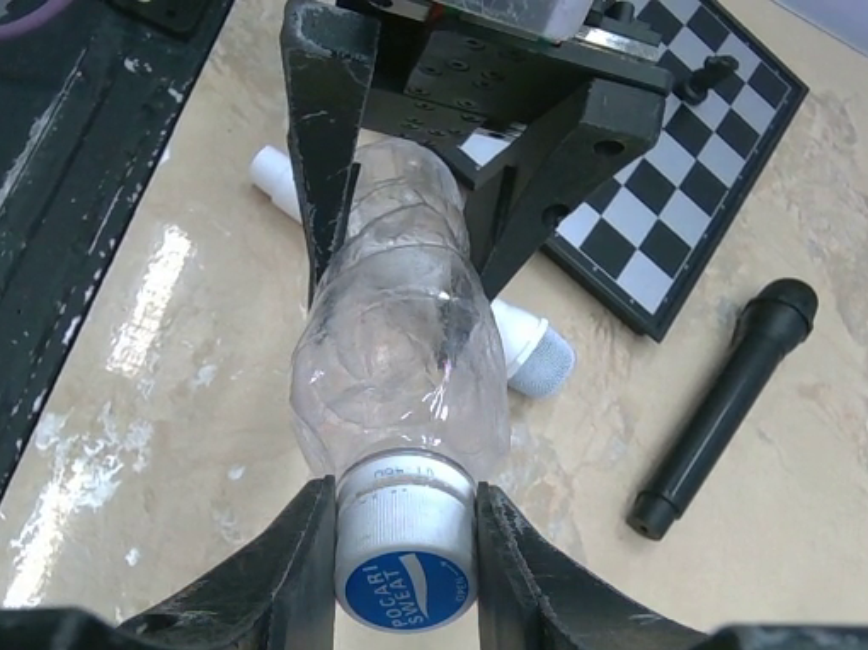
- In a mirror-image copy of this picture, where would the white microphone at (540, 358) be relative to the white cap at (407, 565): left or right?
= left
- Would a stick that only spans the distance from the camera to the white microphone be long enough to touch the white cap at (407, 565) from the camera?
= yes
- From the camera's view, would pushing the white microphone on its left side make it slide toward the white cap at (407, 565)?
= no
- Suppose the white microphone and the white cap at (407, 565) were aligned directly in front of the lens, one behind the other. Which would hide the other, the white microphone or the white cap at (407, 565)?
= the white cap
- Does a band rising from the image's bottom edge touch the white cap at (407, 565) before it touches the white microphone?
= yes
